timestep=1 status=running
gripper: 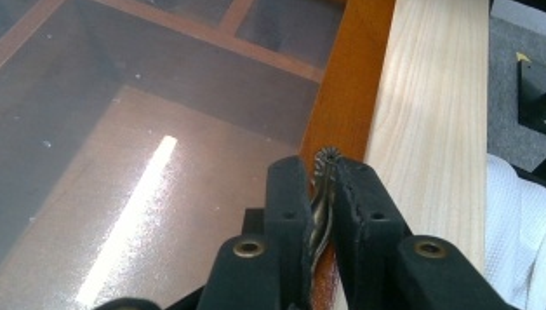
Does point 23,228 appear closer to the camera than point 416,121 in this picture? yes
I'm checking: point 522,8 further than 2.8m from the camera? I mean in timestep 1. no
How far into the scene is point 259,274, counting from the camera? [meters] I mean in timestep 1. approximately 0.065m
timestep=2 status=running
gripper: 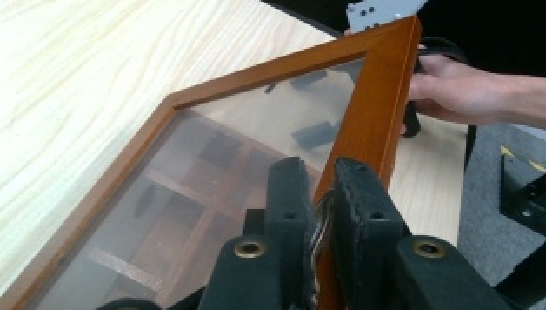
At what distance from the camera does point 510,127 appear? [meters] approximately 1.747m
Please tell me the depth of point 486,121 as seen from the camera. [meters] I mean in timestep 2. approximately 0.382m
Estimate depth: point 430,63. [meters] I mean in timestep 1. approximately 0.258m
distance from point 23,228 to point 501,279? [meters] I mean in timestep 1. approximately 0.299m
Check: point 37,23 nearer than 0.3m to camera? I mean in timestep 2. no
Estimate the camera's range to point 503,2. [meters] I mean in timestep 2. approximately 0.606m
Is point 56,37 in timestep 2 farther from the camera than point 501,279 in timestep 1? yes
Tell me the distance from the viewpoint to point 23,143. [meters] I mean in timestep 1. approximately 0.169m
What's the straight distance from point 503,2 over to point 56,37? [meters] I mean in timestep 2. approximately 0.644m
